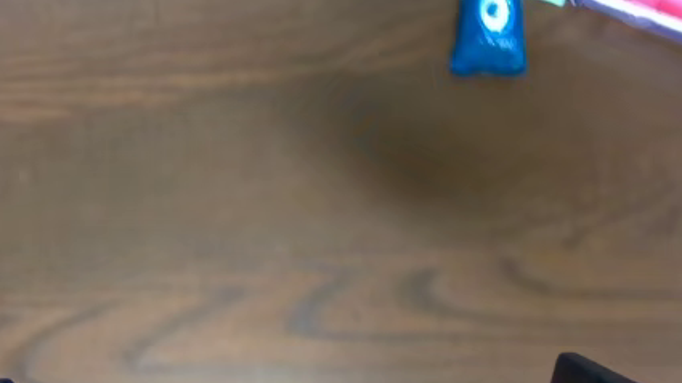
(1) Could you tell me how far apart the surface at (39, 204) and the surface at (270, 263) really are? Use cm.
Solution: 21.3cm.
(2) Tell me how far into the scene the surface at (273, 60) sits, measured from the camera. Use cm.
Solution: 47.7cm.
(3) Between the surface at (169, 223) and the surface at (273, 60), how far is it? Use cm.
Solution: 17.6cm.
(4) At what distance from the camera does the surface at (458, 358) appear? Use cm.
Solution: 40.1cm.
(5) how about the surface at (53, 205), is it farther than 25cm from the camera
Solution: Yes.
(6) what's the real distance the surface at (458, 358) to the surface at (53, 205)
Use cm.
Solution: 35.8cm.
